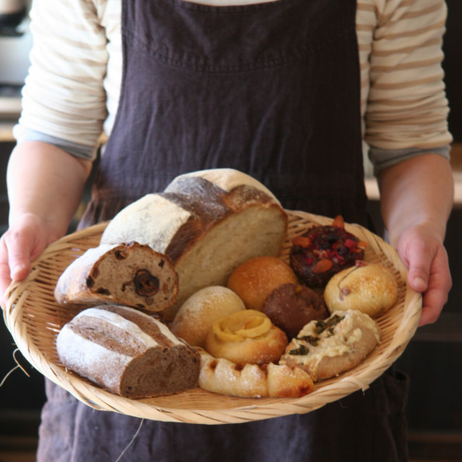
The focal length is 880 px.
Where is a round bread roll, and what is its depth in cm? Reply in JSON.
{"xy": [332, 344], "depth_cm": 91.3}
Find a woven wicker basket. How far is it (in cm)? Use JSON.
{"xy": [196, 404], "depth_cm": 87.1}
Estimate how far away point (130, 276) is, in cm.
94.0
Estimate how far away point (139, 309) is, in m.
0.949
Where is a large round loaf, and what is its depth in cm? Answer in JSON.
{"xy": [205, 225], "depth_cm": 100.6}
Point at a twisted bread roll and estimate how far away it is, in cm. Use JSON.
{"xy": [252, 379], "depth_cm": 88.0}
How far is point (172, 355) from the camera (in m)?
0.885
